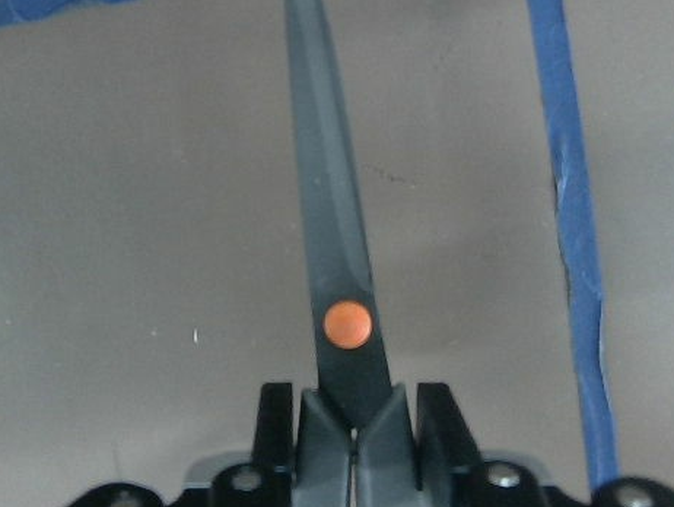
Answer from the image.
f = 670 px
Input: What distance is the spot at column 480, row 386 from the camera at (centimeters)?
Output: 22.2
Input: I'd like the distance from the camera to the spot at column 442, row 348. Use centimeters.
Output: 21.9
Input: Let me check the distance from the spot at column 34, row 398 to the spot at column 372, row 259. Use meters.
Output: 0.119
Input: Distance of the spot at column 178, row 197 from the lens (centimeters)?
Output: 20.5
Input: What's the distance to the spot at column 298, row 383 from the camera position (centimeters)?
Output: 21.9
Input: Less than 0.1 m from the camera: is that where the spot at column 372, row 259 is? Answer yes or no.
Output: no
